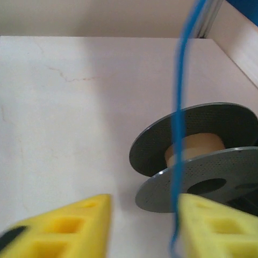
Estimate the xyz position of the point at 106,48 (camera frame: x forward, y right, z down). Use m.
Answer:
(0.632, -0.067, -0.239)

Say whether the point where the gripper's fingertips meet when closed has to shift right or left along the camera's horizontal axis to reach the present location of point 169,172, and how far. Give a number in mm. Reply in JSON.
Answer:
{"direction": "right", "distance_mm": 36}

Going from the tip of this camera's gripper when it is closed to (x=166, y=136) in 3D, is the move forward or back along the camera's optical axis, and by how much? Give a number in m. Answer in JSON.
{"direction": "forward", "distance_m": 0.189}

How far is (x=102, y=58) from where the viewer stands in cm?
59.9

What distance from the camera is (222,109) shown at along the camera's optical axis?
25.1cm

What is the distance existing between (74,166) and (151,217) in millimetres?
161

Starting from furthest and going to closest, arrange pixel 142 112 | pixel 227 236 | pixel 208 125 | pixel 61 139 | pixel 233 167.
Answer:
pixel 142 112 → pixel 61 139 → pixel 208 125 → pixel 233 167 → pixel 227 236

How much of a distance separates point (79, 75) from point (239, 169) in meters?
0.43

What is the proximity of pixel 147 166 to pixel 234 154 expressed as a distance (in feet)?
0.51

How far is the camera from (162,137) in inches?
11.17

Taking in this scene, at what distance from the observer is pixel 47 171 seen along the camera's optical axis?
1.223ft

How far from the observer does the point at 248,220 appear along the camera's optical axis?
0.07 meters

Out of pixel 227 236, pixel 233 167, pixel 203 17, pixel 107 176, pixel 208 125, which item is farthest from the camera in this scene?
pixel 203 17

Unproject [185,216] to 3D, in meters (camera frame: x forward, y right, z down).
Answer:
(0.082, 0.022, 0.035)

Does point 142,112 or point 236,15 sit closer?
point 142,112

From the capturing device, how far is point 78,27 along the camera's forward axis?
69.3cm

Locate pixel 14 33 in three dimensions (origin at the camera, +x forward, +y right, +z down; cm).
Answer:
(66.0, -34.6, -29.0)

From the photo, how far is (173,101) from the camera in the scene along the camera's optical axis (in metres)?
0.53

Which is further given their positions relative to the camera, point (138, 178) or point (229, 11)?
point (229, 11)

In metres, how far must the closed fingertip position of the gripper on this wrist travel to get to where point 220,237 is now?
0.04

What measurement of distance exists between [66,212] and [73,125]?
380 mm

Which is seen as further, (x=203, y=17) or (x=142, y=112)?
(x=203, y=17)

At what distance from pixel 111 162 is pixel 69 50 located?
37.1 centimetres

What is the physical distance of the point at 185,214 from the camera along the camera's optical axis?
81 millimetres

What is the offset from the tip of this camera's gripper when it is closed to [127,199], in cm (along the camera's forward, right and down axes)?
(26.7, -1.1, 8.7)

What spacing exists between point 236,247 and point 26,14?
750 millimetres

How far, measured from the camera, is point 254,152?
21.2cm
